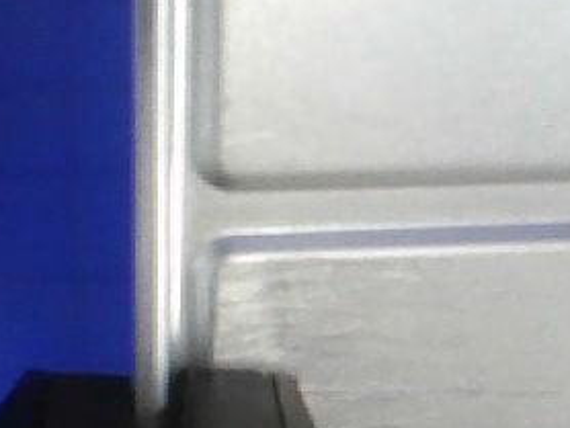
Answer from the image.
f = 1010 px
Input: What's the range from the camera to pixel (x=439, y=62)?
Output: Its depth is about 13 centimetres.
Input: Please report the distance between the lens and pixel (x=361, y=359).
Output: Close to 13 centimetres.
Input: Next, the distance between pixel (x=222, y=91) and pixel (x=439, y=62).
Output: Just about 3 centimetres.
